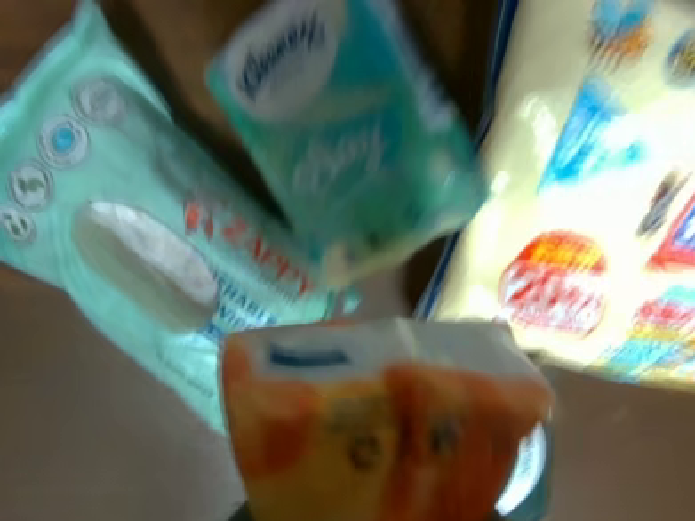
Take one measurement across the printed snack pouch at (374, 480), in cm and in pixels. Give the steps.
Physical size ≈ 3.4 cm
Edge pixels: (244, 480), (505, 480)
Size in the image = 505 - 244 = 261 px
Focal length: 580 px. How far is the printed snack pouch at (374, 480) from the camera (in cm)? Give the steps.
Distance from the camera = focal length × physical size / size in the image = 580 × 3.4 / 261 = 7.6 cm
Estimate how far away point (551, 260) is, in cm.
18.2
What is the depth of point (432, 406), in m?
0.072
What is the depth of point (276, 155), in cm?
15.7
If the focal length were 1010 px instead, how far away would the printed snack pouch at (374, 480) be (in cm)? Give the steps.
Distance from the camera = focal length × physical size / size in the image = 1010 × 3.4 / 261 = 13.2 cm
